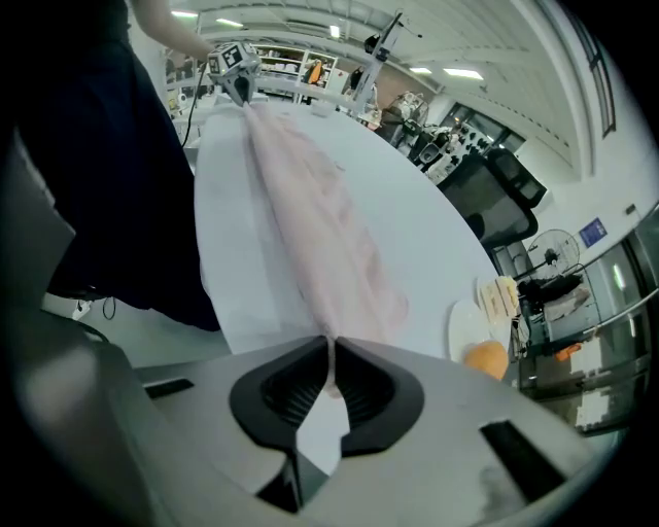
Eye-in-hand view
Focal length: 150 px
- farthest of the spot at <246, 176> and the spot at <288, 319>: the spot at <246, 176>
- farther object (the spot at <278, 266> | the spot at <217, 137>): the spot at <217, 137>
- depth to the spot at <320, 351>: 3.5 inches
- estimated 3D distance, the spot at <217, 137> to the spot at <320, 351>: 18.0 inches
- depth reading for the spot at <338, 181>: 10.2 inches
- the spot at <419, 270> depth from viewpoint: 9.1 inches
